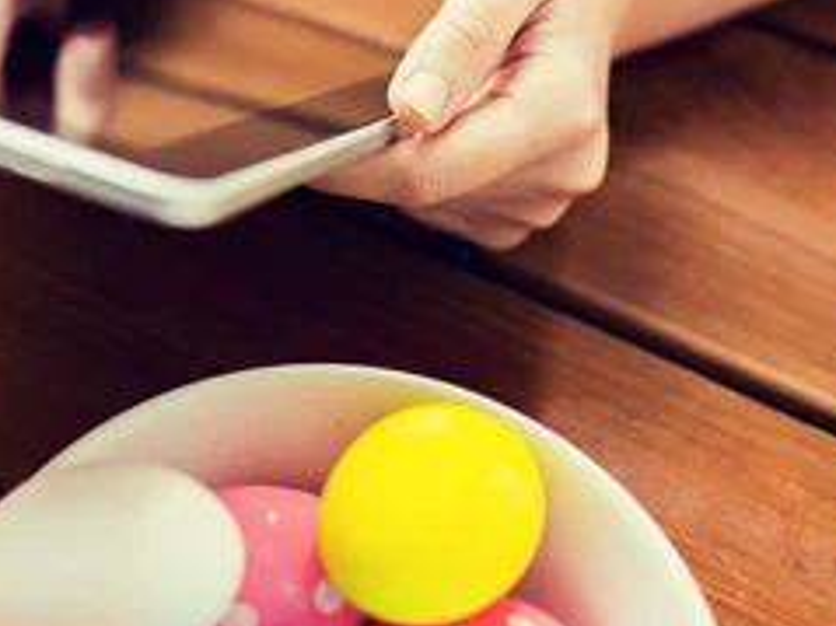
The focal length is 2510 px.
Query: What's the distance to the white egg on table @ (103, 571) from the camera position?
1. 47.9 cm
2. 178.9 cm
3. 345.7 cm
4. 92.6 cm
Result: 1
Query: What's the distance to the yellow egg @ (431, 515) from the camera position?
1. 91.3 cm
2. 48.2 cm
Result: 2
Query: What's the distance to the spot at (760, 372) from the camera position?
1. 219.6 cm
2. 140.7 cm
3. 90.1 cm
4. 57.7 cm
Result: 4
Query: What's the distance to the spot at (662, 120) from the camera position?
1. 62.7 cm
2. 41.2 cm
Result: 1
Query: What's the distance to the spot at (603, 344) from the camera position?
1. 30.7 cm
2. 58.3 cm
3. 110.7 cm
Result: 2
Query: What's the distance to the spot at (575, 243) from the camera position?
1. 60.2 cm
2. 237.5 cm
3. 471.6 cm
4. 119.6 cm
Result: 1
